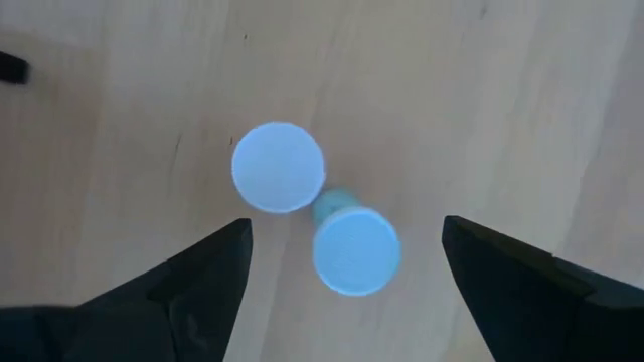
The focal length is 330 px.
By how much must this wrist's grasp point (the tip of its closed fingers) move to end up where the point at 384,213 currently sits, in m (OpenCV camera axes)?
(0.021, -0.002, 0.046)

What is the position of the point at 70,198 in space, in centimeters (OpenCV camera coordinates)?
(-11.3, 0.9, 14.5)

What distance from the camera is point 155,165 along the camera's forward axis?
14.6cm

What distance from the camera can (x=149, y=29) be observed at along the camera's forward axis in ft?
0.460

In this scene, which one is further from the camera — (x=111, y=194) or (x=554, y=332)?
(x=111, y=194)

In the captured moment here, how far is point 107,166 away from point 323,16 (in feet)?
0.389

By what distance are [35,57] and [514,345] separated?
0.203 metres

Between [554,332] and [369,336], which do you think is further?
[369,336]

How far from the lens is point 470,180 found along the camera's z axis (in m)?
0.157

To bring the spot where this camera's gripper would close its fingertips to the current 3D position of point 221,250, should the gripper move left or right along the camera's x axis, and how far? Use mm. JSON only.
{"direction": "left", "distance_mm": 35}

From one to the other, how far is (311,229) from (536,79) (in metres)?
0.130

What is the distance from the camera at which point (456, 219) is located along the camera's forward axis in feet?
0.341

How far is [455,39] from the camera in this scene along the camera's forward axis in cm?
14.9

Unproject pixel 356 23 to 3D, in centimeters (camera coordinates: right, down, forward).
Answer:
(1.7, -7.0, 14.6)

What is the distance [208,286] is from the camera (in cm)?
7.3

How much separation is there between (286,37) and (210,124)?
0.052 meters

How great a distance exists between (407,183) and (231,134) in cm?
8.5

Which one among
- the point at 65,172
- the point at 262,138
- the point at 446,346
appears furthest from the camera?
the point at 446,346

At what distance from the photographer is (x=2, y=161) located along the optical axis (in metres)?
0.141

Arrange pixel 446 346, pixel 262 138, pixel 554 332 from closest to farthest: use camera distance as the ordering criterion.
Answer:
pixel 554 332
pixel 262 138
pixel 446 346

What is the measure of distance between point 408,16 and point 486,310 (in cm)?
12.5

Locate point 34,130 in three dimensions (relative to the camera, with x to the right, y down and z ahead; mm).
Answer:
(-126, -21, 141)

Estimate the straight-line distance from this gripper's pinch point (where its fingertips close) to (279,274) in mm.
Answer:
61

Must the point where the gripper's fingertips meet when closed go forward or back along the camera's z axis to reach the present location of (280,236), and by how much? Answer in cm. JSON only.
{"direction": "forward", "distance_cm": 4.4}

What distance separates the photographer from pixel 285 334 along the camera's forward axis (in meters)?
0.158

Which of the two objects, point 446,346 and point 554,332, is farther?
point 446,346

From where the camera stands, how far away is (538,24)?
15.1 cm
